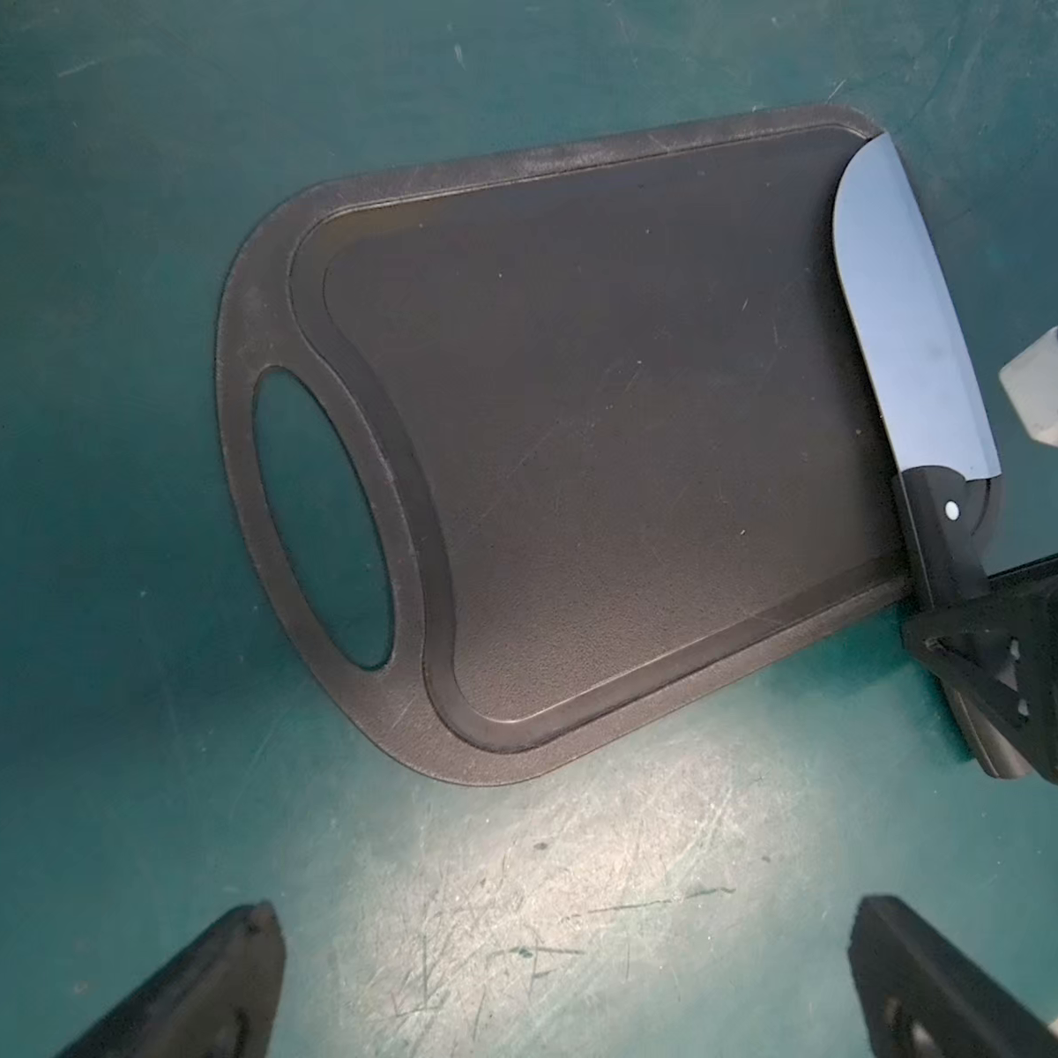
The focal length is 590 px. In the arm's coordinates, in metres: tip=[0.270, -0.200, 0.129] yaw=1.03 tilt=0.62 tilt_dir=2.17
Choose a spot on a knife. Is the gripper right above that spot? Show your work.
Knife: at (907, 313)
Going straight down, the gripper lands at: (477, 745)
Offset right in the image ≈ 0.183 m
Offset up in the image ≈ 0.164 m
Image right, in the arm's axes = (cos(yaw), sin(yaw)) = (cos(1.03), sin(1.03)) = (0.515, 0.857)
Image up, in the arm's axes = (-sin(yaw), cos(yaw)) = (-0.857, 0.515)
Move = offset right * image right + offset up * image up = 0.183 * (0.515, 0.857) + 0.164 * (-0.857, 0.515) = (-0.046, 0.241) m
New position = tip + move = (0.270, -0.200) + (-0.046, 0.241) = (0.224, 0.041) m
Distance to move = sqrt((-0.046)^2 + 0.241^2) = 0.245 m
Lined up (within 0.02 m)? 0.245 >= 0.02, so no
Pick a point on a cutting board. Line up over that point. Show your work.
Cutting board: at (604, 413)
Going straight down, the gripper lands at: (477, 745)
Offset right in the image ≈ 0.045 m
Offset up in the image ≈ 0.112 m
Image right, in the arm's axes = (cos(yaw), sin(yaw)) = (cos(1.03), sin(1.03)) = (0.515, 0.857)
Image up, in the arm's axes = (-sin(yaw), cos(yaw)) = (-0.857, 0.515)
Move = offset right * image right + offset up * image up = 0.045 * (0.515, 0.857) + 0.112 * (-0.857, 0.515) = (-0.073, 0.096) m
New position = tip + move = (0.270, -0.200) + (-0.073, 0.096) = (0.197, -0.104) m
Distance to move = sqrt((-0.073)^2 + 0.096^2) = 0.121 m
Lined up before the move (within 0.02 m)? 0.121 >= 0.02, so no
